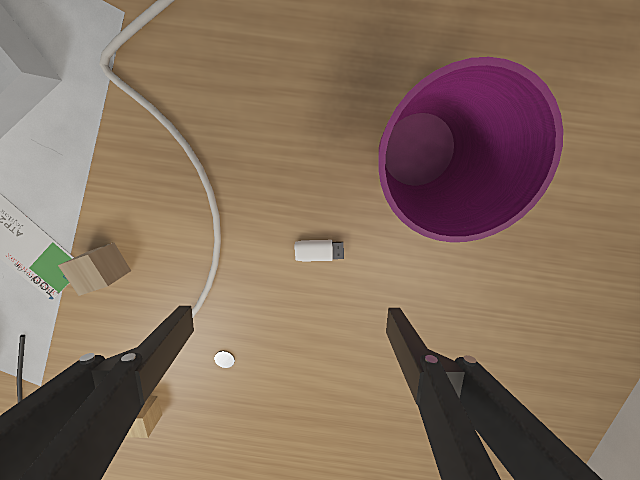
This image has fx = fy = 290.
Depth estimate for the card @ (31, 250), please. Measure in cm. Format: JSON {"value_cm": 25.4}
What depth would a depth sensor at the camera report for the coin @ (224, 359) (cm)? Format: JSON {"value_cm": 28.2}
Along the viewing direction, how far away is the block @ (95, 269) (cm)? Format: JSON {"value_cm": 22.6}
